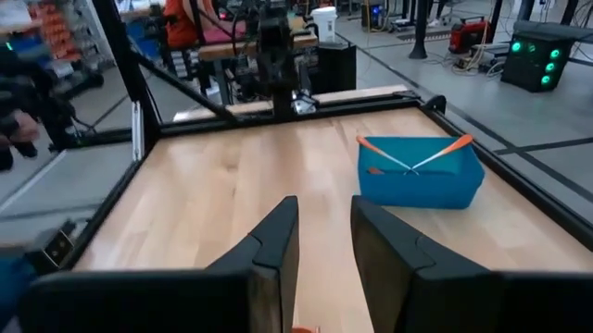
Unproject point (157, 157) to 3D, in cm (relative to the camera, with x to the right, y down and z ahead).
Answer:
(-34.0, -2.2, 74.2)

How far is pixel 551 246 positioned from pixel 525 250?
0.114 ft

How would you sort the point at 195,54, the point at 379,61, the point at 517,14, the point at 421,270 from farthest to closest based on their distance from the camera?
1. the point at 379,61
2. the point at 517,14
3. the point at 195,54
4. the point at 421,270

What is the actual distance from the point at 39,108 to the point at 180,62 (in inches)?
63.39

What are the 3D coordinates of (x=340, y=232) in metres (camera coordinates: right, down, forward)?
(0.069, 0.101, 0.464)

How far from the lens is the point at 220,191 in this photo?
58.7 cm

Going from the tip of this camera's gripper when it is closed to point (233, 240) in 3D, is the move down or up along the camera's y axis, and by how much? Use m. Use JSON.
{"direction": "down", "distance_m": 0.097}

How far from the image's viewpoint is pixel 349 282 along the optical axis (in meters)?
0.387

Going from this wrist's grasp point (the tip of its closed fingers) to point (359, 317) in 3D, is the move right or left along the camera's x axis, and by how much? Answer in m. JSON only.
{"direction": "right", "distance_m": 0.063}

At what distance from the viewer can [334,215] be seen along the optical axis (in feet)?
1.632

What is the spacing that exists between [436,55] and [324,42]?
2.093 meters

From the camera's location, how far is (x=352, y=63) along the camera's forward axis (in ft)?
9.232

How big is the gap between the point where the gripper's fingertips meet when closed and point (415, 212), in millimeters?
420

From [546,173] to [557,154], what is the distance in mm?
288

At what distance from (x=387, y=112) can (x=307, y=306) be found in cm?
60.6

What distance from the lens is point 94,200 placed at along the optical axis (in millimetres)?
2245

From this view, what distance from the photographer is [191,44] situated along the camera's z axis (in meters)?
2.115

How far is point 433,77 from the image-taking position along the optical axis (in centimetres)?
357.7

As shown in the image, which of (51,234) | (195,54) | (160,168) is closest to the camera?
(51,234)

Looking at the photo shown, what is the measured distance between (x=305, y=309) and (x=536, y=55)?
3580mm

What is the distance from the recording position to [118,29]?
69.3 centimetres

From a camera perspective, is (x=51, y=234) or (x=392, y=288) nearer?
(x=392, y=288)

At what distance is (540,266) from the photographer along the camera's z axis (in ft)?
1.233

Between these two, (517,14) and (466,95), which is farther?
(517,14)

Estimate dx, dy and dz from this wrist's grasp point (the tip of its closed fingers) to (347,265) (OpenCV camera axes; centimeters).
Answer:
(6.1, 11.6, 30.2)

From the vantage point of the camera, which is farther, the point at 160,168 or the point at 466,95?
the point at 466,95

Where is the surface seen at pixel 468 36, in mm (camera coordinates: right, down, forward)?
(2242, -1687, 3887)
